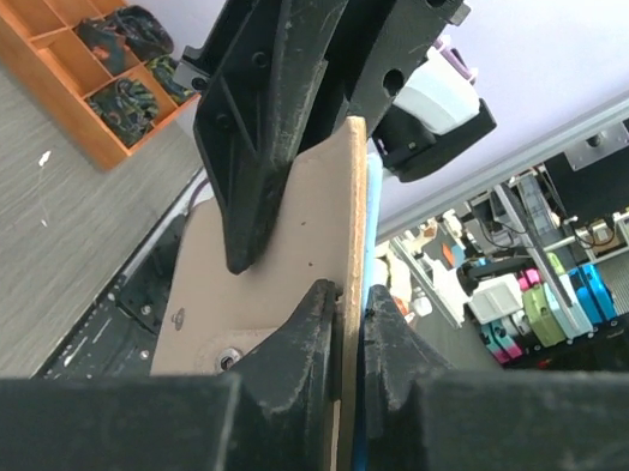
Q1. How far are pixel <207, 188> and pixel <262, 278> from each other, in inches?
A1. 29.4 in

Q2. How far are pixel <621, 264> and pixel <337, 171> from each other, in inches?
A2. 222.7 in

Q3. How far are pixel <88, 273> and pixel <420, 279> from each other, in inches?
A3. 43.4 in

